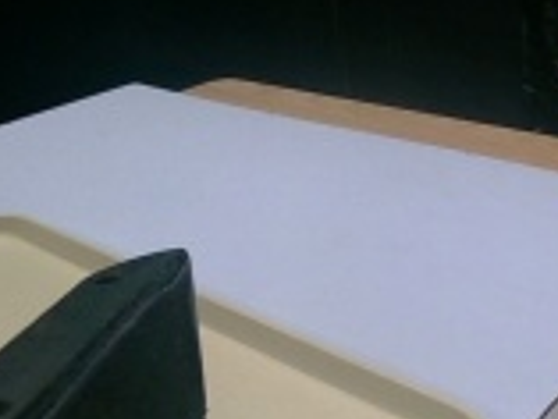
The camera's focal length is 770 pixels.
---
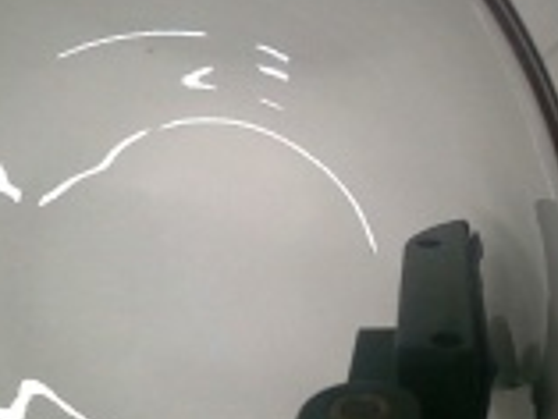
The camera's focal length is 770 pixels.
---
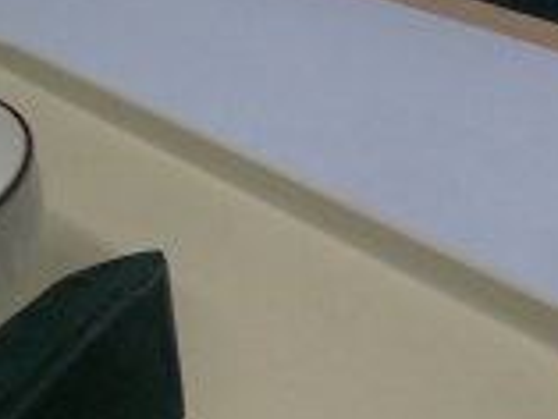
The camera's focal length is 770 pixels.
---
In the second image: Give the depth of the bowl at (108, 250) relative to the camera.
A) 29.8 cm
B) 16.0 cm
B

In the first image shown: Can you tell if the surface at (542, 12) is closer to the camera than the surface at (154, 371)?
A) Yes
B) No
B

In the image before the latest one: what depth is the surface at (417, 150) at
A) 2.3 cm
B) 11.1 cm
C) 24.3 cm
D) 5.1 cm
B

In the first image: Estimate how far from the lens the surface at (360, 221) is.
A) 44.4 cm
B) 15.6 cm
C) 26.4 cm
A

